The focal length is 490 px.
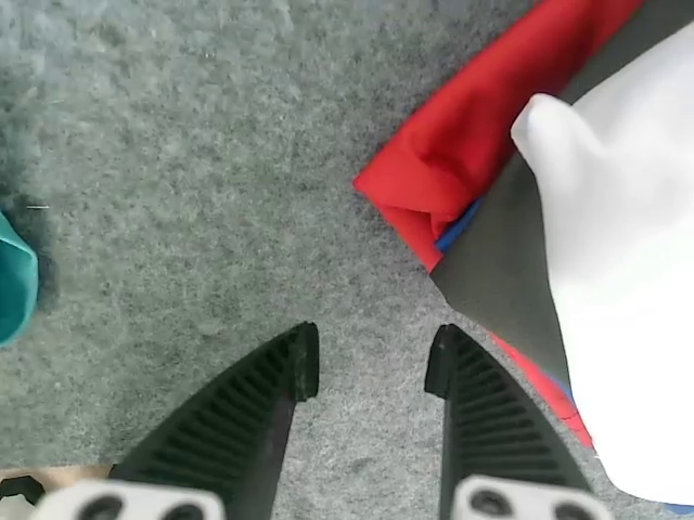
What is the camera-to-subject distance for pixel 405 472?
0.809ft

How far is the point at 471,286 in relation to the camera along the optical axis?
0.17m

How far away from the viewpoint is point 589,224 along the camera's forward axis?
0.12 m

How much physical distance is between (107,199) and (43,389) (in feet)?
0.31

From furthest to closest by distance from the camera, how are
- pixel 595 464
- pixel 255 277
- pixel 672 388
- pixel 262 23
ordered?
pixel 595 464, pixel 255 277, pixel 262 23, pixel 672 388

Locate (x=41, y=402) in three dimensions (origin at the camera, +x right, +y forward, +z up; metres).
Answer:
(-0.141, 0.218, -0.063)

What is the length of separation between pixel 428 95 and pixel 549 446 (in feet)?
0.46

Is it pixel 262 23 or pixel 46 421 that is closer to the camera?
pixel 262 23

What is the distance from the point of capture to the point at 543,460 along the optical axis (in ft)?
0.28

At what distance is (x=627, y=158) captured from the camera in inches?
4.38

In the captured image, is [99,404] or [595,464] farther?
[595,464]

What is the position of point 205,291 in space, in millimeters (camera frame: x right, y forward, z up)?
(-64, 207, -13)

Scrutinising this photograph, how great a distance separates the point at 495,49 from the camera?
170 mm

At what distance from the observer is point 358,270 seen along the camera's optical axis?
0.21 meters

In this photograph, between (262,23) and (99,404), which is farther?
(99,404)

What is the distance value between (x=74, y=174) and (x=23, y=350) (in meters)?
0.08

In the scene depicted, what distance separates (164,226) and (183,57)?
0.06 meters

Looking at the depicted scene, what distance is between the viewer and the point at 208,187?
0.19 m

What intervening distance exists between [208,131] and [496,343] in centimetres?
15.4

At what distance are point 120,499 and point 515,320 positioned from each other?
126 mm

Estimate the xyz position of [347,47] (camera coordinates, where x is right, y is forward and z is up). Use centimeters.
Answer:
(-0.4, 18.0, 7.8)

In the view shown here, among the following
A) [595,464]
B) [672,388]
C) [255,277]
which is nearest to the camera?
[672,388]

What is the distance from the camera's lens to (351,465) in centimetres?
24.2
